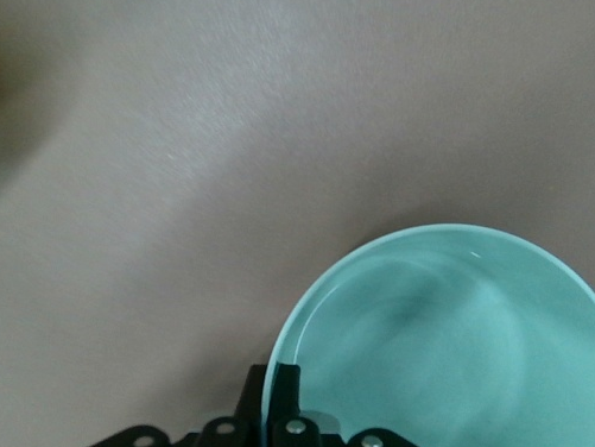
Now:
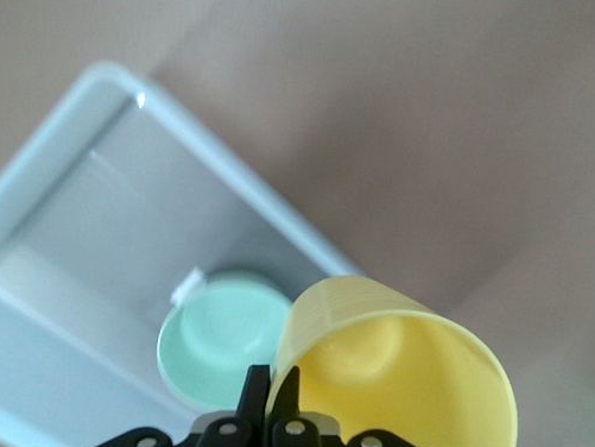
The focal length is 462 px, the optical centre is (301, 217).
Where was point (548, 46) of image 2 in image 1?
[415, 173]
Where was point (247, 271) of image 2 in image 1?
out of view
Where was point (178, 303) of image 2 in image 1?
out of view
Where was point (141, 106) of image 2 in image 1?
out of view
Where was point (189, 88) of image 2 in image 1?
out of view
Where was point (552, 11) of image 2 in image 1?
[417, 99]
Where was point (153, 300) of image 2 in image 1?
out of view
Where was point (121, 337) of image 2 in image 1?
out of view
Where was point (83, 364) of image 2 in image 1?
out of view
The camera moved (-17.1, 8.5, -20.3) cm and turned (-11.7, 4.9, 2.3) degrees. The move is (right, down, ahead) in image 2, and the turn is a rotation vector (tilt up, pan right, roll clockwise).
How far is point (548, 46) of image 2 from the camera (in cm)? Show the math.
Match in image 1: (415, 173)
Lens distortion: small
With the camera's turn undone = (415, 173) rotated by (11.7, -4.9, -2.3) degrees = (374, 72)
Parallax in x = 374 - 548 = -174 px
Pixels from centre = 374 - 301 = 73 px
Depth = (focal length × move right - pixels from centre × move ahead) / parallax = (462 × (-17.1) - 73 × (-20.3)) / (-174) = (-7900.2 - (-1481.9)) / (-174) = -6418.3 / (-174) = 36.9 cm
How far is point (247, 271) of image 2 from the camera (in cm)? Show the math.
Match in image 1: out of view, so can't triangulate
Depth ≈ 39.7 cm
